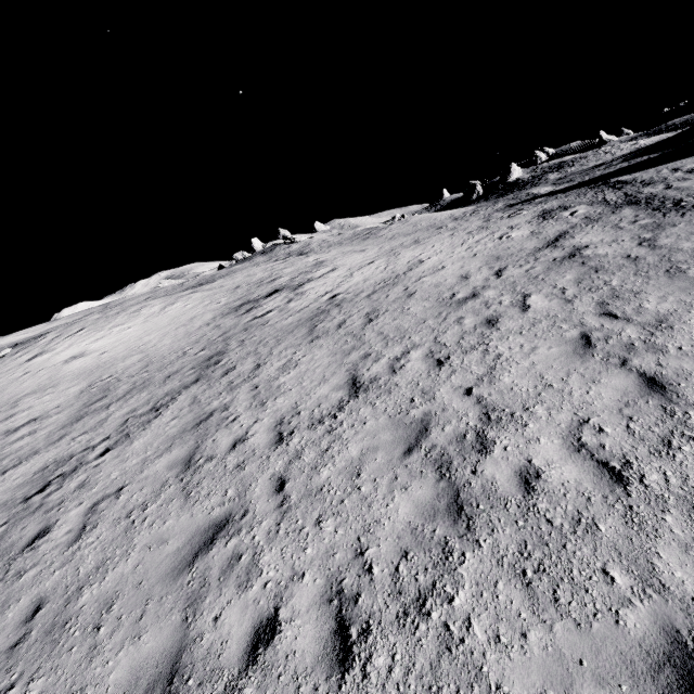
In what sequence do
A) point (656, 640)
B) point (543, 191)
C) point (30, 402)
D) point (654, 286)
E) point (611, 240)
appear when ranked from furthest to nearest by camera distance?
point (543, 191), point (30, 402), point (611, 240), point (654, 286), point (656, 640)

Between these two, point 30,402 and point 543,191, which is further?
point 543,191

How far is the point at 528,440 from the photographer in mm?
5656

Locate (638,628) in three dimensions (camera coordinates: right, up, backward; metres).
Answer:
(2.81, -2.72, -3.35)

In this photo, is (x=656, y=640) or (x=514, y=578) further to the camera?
(x=514, y=578)

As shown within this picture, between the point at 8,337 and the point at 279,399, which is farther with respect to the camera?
the point at 8,337

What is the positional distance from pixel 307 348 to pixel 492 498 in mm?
7591

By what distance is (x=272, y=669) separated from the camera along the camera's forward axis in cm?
389

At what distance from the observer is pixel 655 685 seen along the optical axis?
9.86 feet

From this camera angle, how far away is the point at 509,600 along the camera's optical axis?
3842 millimetres

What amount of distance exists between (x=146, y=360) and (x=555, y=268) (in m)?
15.9

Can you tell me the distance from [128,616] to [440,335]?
845cm

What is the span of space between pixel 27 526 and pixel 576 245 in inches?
702

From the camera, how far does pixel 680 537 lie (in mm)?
3906

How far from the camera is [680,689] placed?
2951 millimetres

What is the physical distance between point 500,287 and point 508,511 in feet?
27.2

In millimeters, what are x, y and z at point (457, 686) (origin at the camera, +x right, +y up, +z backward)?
(1063, -3283, -3352)

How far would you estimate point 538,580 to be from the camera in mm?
3926

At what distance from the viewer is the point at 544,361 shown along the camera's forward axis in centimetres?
732

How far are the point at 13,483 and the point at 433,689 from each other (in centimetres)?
1104

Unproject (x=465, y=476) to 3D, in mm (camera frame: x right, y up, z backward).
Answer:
(1847, -2016, -5398)

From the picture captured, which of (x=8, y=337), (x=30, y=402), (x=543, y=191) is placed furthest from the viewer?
(x=8, y=337)

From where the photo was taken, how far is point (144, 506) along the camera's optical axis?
6.85 m
